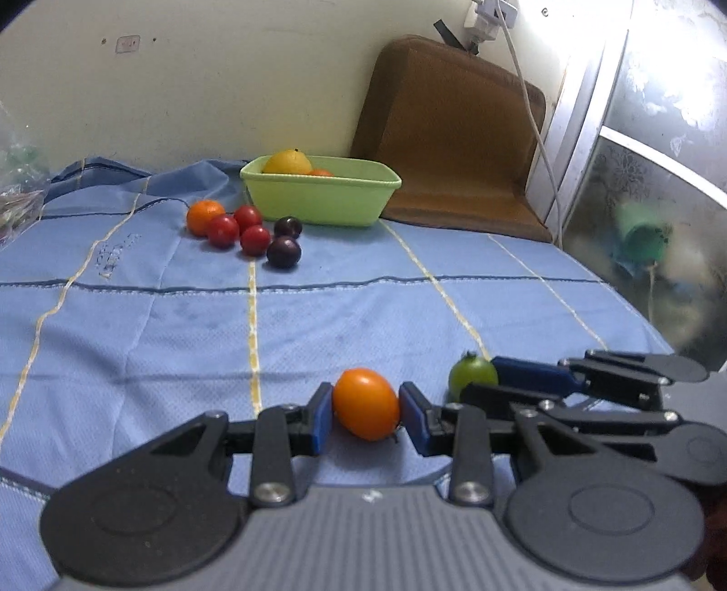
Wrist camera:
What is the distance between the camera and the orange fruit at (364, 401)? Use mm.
Approx. 143 mm
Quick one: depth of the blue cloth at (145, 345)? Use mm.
Approx. 165 mm
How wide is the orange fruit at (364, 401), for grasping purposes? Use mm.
Approx. 33 mm
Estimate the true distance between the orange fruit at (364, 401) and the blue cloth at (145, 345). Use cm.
Approx. 13.3 cm
